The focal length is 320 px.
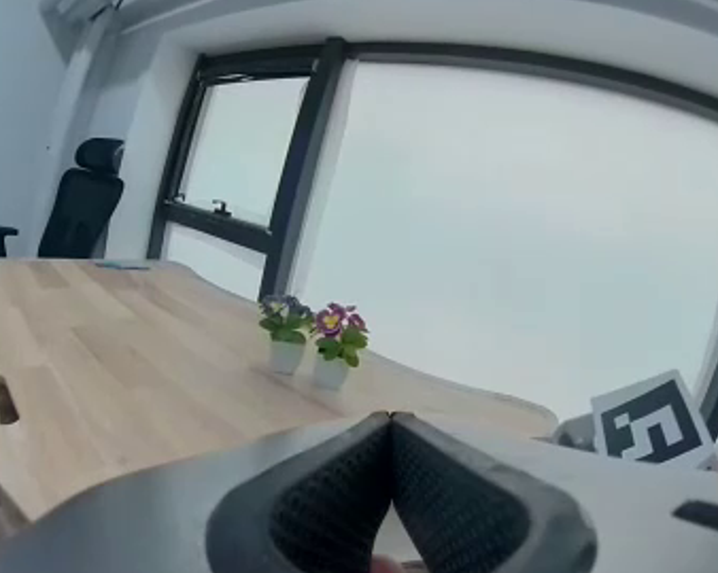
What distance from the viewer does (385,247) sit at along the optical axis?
1171mm

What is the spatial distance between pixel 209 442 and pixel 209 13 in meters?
1.664

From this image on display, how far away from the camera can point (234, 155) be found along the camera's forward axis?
1.451 metres

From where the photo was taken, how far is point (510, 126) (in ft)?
3.116

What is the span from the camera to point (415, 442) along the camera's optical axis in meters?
0.093

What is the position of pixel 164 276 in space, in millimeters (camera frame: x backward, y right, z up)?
(-959, -627, 24)

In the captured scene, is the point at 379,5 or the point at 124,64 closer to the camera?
the point at 379,5

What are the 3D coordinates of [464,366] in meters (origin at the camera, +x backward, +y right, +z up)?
(-1.076, 0.364, -0.283)

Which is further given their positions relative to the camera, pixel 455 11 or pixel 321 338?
pixel 455 11

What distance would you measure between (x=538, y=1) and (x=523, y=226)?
0.683m

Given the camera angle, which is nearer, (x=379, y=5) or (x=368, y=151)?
(x=379, y=5)

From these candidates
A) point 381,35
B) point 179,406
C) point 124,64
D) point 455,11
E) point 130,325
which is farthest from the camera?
point 124,64

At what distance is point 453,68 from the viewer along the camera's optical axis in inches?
39.84

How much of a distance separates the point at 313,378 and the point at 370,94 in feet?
3.644

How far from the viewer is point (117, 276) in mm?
831

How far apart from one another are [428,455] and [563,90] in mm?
1258

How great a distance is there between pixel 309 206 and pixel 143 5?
65.72 inches

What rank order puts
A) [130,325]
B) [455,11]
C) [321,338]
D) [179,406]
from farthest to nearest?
[455,11], [130,325], [321,338], [179,406]

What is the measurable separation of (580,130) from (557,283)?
1.725 feet

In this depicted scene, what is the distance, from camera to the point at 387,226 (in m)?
1.163

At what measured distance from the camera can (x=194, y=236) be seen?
1.567m

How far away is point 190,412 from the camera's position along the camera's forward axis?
16.27 inches

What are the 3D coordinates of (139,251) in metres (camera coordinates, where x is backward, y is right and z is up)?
(-1.592, -1.216, 0.176)
